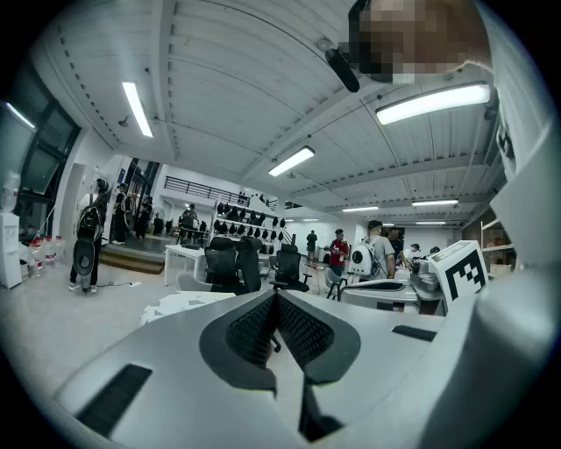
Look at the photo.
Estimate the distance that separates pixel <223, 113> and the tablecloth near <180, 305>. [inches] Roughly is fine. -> 94in
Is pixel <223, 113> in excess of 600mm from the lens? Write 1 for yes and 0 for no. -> 1
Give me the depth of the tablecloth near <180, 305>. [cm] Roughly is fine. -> 62cm
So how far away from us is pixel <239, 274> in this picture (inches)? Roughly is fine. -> 78in
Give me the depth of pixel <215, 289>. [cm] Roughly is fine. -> 125cm
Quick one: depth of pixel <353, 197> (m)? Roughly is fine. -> 4.10m
